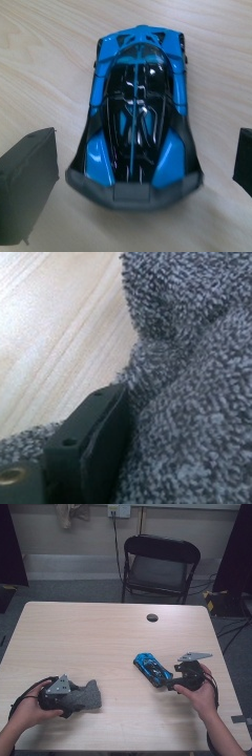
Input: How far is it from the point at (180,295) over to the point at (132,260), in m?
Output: 0.019 m
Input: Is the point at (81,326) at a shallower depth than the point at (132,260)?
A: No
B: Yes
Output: A
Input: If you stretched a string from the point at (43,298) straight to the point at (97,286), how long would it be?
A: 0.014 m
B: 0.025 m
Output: B
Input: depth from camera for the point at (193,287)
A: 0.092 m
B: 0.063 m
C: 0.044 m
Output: A
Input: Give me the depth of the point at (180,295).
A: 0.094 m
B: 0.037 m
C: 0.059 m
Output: A
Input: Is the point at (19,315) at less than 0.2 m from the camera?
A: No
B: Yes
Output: B
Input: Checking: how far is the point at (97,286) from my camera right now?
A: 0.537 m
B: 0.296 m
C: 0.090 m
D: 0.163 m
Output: D
